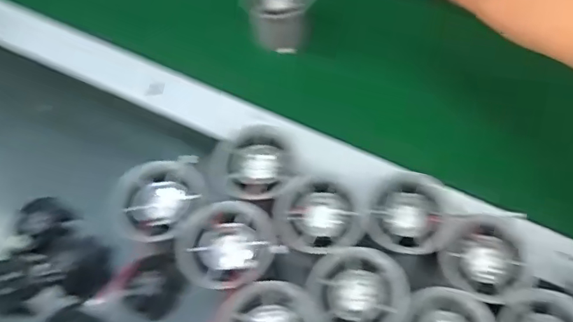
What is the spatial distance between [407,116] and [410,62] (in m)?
0.049

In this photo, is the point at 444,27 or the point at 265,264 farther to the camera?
the point at 444,27

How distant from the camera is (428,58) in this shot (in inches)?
17.19

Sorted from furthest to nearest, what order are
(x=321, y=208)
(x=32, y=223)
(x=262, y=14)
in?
(x=262, y=14) → (x=32, y=223) → (x=321, y=208)

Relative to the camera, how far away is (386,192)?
1.143 ft

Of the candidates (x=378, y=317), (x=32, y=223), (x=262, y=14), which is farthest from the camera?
(x=262, y=14)

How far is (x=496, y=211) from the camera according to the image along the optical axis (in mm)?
335

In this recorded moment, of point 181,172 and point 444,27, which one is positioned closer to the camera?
point 181,172

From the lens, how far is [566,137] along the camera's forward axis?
409mm

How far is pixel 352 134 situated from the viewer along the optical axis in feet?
1.489

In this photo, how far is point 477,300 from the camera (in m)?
0.306

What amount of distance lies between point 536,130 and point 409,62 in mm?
126

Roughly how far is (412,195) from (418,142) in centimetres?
11.1

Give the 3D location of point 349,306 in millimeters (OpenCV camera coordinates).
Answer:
(40, 91, 321)

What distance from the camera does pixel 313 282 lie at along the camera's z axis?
0.325 metres

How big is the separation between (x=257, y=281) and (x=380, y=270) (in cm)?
7.9

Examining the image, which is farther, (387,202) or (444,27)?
(444,27)

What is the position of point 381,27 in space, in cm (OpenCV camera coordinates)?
(8.4, -11.8, 43.3)

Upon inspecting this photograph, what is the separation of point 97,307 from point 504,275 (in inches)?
10.85

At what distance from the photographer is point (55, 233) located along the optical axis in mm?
399

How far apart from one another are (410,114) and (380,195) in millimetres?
126

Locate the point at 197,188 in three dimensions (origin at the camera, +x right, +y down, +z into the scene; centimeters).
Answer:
(-6.1, 1.8, 35.4)

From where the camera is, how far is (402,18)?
0.431m
